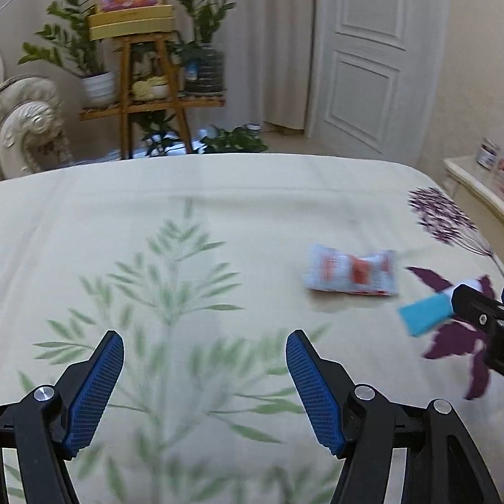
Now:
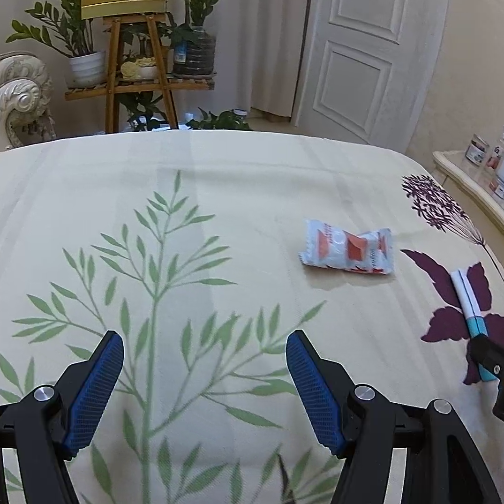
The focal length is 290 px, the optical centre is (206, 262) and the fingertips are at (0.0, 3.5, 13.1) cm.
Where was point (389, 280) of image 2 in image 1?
[393, 300]
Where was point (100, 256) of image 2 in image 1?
[116, 283]
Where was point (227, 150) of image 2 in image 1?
[235, 175]
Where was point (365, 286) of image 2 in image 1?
[369, 307]
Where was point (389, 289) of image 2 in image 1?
[392, 309]
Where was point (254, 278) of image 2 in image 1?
[261, 303]
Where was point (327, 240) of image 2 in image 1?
[331, 265]
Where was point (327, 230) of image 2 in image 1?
[331, 255]
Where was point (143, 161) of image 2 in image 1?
[155, 190]
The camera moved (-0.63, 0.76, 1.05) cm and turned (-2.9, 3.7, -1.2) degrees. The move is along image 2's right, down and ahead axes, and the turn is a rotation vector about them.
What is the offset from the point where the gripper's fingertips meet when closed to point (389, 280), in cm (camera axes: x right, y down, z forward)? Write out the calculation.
In image 1: (393, 300)
Lens distortion: too large to triangulate
Estimated depth ≈ 17.0 cm
Right of the camera ≈ 12.6 cm
Down from the camera ≈ 1.2 cm
From the fingertips = (right, down, depth) - fingertips = (12.6, 1.2, 17.0) - (0.0, 3.5, 13.1) = (12.6, -2.3, 3.9) cm
Between the fingers? no
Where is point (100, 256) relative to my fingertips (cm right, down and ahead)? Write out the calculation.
In image 1: (116, 283)
Lens distortion: too large to triangulate
Estimated depth ≈ 17.3 cm
Right of the camera ≈ -6.6 cm
Down from the camera ≈ -0.4 cm
From the fingertips = (right, down, depth) - fingertips = (-6.6, -0.4, 17.3) - (0.0, 3.5, 13.1) = (-6.6, -3.9, 4.2) cm
Between the fingers? no
